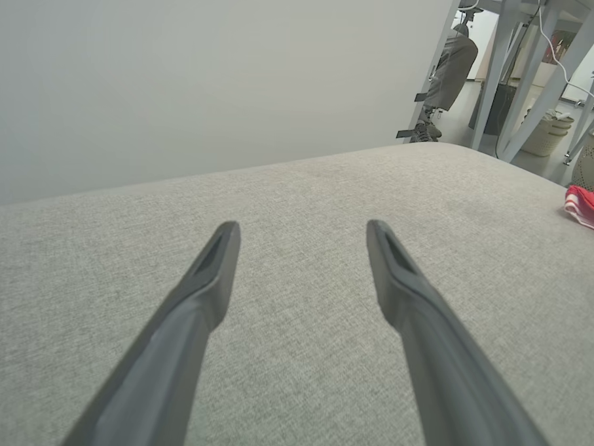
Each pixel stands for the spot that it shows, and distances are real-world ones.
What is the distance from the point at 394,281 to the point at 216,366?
0.101 metres

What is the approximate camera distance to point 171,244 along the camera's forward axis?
0.685 ft

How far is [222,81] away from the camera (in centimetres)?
49.1

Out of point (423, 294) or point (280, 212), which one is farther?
point (280, 212)

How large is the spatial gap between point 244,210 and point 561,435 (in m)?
0.226

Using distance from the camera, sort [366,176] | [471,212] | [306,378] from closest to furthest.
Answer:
[306,378] → [471,212] → [366,176]

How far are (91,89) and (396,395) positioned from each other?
47.9 cm

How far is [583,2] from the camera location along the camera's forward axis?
3.417 feet

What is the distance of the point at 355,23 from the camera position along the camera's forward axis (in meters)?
0.562

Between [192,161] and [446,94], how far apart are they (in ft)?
5.460

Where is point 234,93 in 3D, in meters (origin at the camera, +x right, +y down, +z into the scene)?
(-0.103, -0.213, 0.511)

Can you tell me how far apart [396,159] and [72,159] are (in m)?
0.456

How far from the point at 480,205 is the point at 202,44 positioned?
0.421 metres

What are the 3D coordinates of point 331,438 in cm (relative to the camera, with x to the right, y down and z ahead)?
(1.4, 8.6, 12.9)

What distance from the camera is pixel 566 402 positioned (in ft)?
0.532

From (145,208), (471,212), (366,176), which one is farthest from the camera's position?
(366,176)

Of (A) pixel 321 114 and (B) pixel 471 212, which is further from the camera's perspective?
(A) pixel 321 114

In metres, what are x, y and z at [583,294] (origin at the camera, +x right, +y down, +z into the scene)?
(0.216, 0.054, 0.240)

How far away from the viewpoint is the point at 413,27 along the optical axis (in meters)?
0.641

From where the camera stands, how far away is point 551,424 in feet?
0.495

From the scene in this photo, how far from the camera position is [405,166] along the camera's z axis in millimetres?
412

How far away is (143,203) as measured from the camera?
25.0 centimetres

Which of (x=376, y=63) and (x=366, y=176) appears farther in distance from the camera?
(x=376, y=63)
